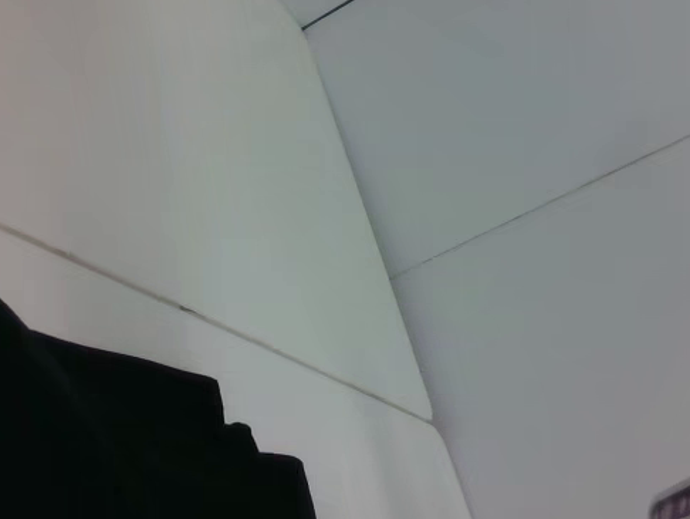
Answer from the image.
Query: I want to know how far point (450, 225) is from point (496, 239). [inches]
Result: 2.3 in
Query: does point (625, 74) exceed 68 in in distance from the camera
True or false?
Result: False
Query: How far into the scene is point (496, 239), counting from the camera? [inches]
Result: 37.6 in
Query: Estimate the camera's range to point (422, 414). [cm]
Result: 88.3 cm
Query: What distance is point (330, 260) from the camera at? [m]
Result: 0.834 m
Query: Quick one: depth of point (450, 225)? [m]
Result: 0.986 m
